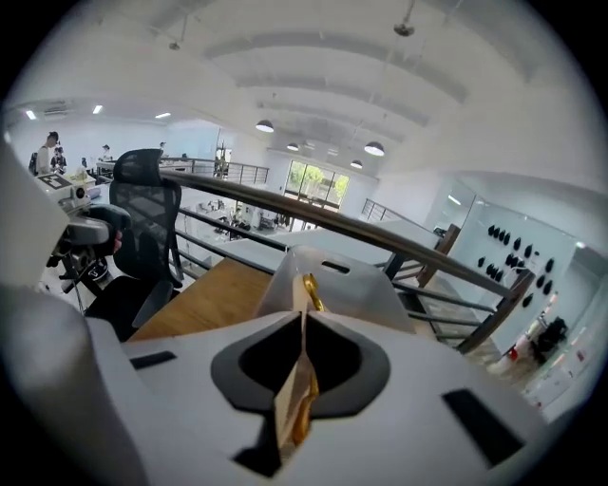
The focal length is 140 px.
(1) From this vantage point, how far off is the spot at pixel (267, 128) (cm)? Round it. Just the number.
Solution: 334
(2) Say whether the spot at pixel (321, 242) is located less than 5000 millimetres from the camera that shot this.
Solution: Yep.
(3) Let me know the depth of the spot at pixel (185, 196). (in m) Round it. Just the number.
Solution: 3.41
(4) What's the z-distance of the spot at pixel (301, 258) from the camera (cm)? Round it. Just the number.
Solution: 34
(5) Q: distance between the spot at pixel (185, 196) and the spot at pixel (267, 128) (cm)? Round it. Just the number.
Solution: 306
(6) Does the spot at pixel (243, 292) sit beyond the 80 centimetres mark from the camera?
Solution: Nope.
